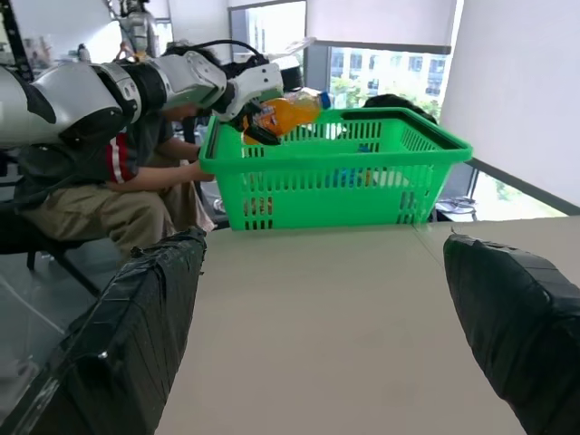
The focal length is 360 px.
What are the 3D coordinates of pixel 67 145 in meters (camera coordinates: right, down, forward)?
(-0.212, -0.069, 0.343)

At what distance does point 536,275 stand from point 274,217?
507mm

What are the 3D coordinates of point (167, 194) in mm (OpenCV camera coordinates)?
(-403, -76, 1208)

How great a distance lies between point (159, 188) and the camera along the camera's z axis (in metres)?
1.126

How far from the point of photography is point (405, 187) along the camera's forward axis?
0.563 metres

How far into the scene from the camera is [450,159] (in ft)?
1.778

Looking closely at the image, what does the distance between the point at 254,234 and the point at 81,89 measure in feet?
1.019

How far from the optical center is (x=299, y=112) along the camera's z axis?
55.8cm

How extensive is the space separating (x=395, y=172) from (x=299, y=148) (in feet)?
0.951

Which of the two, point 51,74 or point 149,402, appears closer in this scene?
point 149,402

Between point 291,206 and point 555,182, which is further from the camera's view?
point 555,182

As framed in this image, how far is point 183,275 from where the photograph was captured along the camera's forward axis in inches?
3.36

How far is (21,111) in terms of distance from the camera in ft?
0.950

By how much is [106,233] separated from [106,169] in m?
0.189

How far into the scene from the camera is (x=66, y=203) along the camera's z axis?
100.8cm

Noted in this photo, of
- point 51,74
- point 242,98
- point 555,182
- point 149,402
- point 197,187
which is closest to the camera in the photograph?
point 149,402

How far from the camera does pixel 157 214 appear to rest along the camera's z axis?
1.050m

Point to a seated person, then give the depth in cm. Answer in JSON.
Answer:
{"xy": [90, 191], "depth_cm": 102.0}
